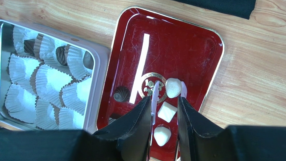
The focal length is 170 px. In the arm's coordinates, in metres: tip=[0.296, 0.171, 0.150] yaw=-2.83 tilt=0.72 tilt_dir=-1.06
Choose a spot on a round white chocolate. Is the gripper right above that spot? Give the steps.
Round white chocolate: pixel (173, 87)
Spot straight below the gripper: (177, 76)
Gap right in the image ~ -0.005 m
Gap up in the image ~ -0.016 m
Image right, in the arm's axes = (cos(yaw), sin(yaw)) = (cos(-2.83), sin(-2.83)) = (-0.952, -0.307)
Image up, in the arm's axes = (-sin(yaw), cos(yaw)) = (0.307, -0.952)
Move = gap right * image right + gap up * image up = -0.005 * (-0.952, -0.307) + (-0.016) * (0.307, -0.952) = (0.000, 0.017) m
Goal = tip + move = (0.296, 0.171) + (0.000, 0.017) = (0.296, 0.188) m
Length of the move = sqrt(0.000**2 + 0.017**2) = 0.017 m
Lined up (within 0.02 m)? 0.017 < 0.02, so yes
